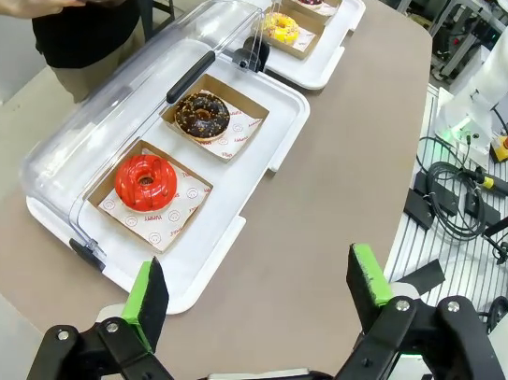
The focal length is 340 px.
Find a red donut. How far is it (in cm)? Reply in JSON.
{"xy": [146, 178], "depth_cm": 50.1}
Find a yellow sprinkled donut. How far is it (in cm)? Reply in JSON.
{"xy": [281, 27], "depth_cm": 72.2}
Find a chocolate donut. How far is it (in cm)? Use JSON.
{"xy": [202, 116], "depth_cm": 56.7}
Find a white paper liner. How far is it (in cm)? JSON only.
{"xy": [243, 125], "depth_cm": 59.3}
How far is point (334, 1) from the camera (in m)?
0.838
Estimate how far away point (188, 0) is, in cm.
206.6
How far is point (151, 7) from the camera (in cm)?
174.0
